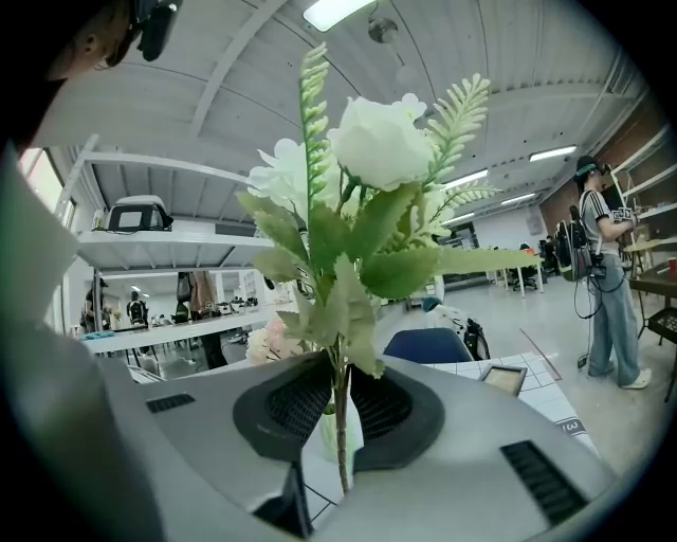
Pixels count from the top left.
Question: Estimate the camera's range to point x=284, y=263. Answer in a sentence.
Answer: Point x=284, y=263 sits 3.7 inches from the camera.

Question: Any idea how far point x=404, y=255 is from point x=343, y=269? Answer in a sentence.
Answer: The distance separating point x=404, y=255 and point x=343, y=269 is roughly 1.5 inches.

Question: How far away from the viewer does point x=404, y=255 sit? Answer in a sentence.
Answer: Along the camera's viewing axis, point x=404, y=255 is 3.4 inches out.

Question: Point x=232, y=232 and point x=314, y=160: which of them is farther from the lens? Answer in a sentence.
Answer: Depth comparison of point x=232, y=232 and point x=314, y=160: the farther is point x=232, y=232.

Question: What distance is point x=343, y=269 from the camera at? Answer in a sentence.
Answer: The depth of point x=343, y=269 is 3.0 inches.

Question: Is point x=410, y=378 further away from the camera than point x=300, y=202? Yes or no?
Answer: no

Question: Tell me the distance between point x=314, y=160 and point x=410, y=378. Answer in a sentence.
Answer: The 3D distance between point x=314, y=160 and point x=410, y=378 comes to 5.2 inches.

